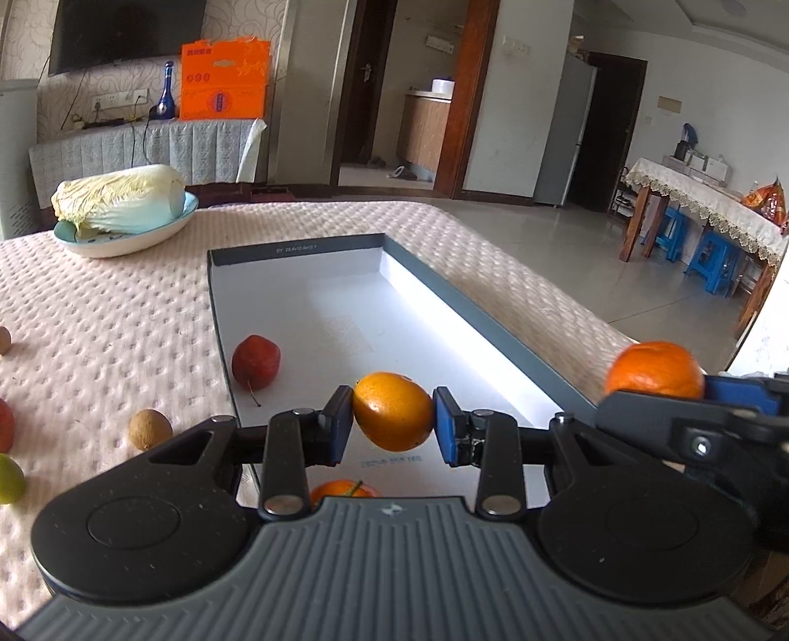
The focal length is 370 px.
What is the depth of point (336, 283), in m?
0.34
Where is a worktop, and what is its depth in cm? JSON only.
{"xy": [109, 316], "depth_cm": 24.5}
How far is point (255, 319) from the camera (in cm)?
27.2
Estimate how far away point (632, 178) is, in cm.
197.7
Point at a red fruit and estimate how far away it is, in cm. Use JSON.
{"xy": [255, 362], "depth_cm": 20.3}
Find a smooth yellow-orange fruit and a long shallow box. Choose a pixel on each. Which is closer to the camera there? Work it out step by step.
Smooth yellow-orange fruit: at (394, 411), depth ≈ 13.4 cm
Long shallow box: at (474, 316), depth ≈ 26.1 cm
Compare the depths: 13.4 < 26.1
Answer: smooth yellow-orange fruit
